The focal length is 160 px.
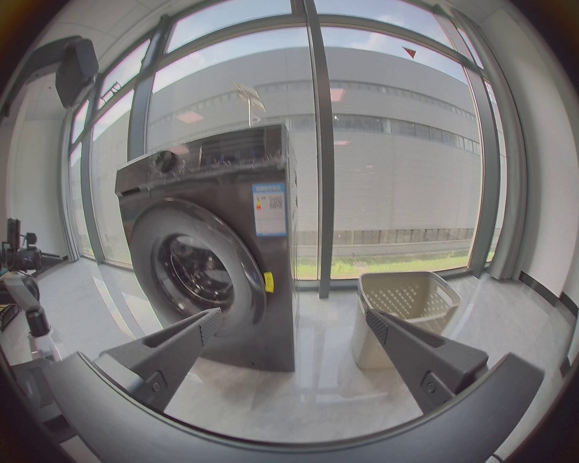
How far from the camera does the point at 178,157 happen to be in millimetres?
303

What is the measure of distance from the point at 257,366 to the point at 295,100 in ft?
4.56

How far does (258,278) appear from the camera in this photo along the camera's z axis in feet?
1.22

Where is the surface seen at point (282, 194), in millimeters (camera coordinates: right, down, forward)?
(-16, -75, 311)

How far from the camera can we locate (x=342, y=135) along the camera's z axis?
2.561 feet

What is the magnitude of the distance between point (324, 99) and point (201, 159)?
2.436ft

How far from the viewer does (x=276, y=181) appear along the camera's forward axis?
304mm

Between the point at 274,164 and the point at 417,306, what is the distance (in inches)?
33.78

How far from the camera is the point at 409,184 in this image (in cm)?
82.3

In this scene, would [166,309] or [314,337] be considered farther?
[314,337]

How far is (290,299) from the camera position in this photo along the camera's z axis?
1.249 ft

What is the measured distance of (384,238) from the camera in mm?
956

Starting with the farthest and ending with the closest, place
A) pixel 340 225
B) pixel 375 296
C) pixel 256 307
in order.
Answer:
pixel 340 225, pixel 375 296, pixel 256 307

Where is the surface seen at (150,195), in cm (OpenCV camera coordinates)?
(-38.3, -10.0, 33.5)

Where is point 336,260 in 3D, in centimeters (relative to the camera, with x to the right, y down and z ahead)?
(31.3, 19.5, 102.0)

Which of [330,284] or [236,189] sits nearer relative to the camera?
[236,189]

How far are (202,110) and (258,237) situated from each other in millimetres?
1138

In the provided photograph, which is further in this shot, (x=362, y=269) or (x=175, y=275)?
(x=362, y=269)

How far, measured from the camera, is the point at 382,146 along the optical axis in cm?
77.5

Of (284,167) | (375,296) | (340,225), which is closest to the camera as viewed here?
(284,167)

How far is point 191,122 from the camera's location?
2.865ft

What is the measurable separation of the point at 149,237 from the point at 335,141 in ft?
3.15

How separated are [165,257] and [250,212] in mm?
360
